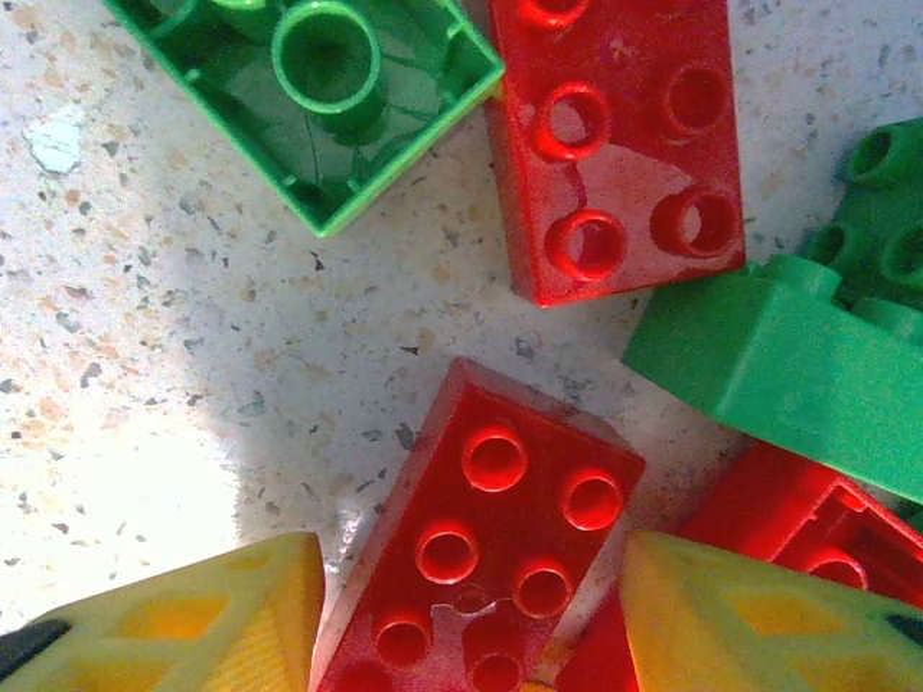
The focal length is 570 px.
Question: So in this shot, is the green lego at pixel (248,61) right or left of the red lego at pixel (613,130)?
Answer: left

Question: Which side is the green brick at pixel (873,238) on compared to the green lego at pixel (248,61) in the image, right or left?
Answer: right

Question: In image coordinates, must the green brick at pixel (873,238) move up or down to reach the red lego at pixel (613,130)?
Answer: up

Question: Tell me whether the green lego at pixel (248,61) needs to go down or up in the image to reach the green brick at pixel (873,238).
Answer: down

